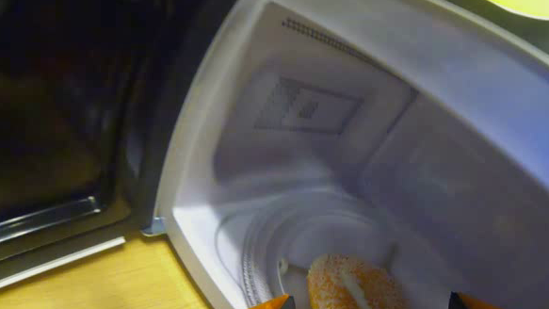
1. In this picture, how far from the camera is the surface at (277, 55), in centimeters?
16.7 cm
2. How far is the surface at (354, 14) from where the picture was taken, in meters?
0.097 m
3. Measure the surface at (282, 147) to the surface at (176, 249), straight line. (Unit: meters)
0.121 m
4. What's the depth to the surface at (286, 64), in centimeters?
17.6 cm
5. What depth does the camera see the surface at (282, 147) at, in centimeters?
23.7 cm
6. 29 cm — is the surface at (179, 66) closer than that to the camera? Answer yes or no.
yes
